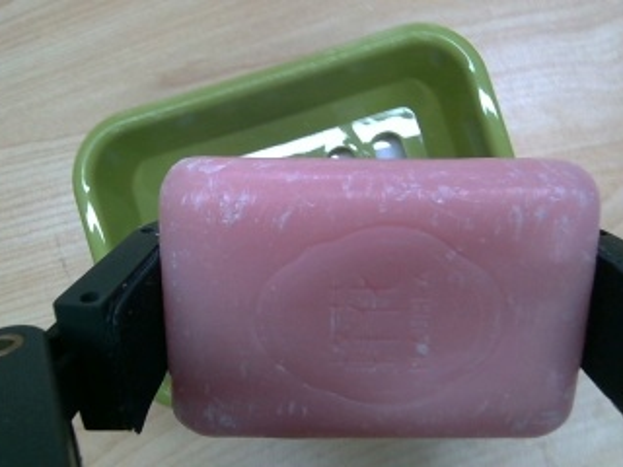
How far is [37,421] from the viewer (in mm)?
50

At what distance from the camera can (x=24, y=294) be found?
0.17 metres

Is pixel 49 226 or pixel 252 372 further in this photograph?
pixel 49 226

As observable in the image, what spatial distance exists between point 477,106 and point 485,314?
0.254ft

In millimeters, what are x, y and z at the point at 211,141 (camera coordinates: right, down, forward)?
(-35, -32, 149)

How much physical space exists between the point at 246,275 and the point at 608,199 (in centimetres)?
15.1

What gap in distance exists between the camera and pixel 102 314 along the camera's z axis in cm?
6.5

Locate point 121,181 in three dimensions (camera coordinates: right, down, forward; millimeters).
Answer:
(-63, -17, 142)

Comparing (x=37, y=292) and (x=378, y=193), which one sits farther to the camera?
(x=37, y=292)

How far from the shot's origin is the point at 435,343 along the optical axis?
7.1 cm

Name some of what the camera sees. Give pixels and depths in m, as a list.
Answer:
- green soap dish (117, 164): 0.138 m
- wooden table (612, 88): 0.157 m
- pink soap bar (380, 296): 0.070 m

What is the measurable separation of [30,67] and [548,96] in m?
0.20

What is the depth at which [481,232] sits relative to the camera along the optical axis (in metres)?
0.07

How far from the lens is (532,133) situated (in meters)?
0.16

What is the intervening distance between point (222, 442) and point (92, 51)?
162mm

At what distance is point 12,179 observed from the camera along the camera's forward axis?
0.17 metres

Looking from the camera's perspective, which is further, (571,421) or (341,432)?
(571,421)

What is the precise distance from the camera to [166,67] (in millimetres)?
167
